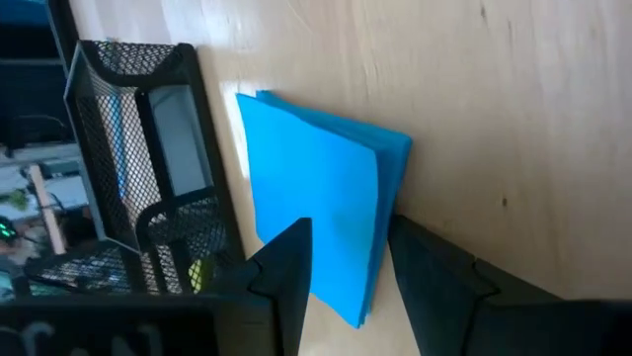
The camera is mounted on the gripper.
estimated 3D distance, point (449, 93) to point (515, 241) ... 3.7 cm.
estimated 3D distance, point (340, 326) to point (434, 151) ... 8.2 cm.
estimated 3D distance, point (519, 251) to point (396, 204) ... 3.2 cm.
